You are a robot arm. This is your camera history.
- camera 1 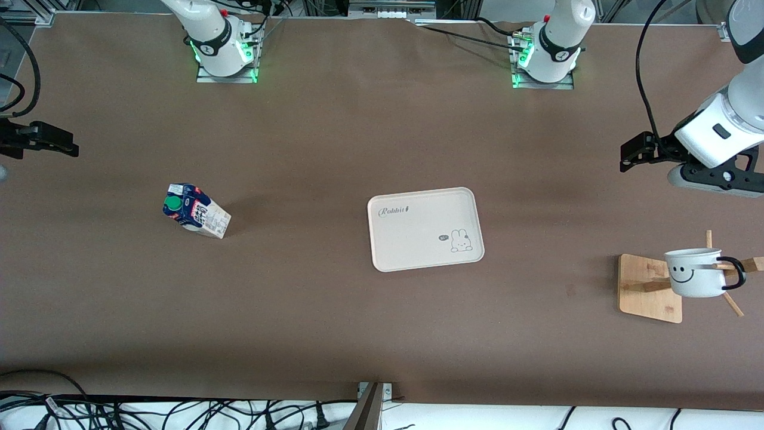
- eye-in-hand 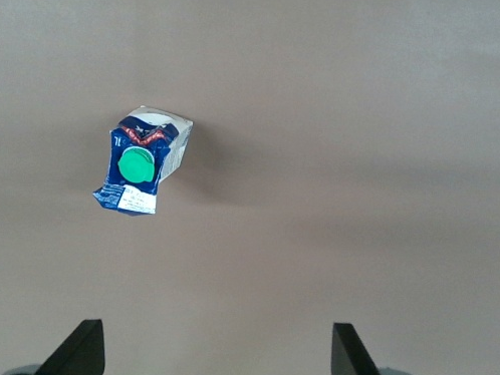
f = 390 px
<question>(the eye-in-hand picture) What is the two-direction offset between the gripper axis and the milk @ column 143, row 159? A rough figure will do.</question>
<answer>Left by 9 cm / up by 7 cm</answer>
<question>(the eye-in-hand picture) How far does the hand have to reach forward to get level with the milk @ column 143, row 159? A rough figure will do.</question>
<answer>Around 21 cm</answer>
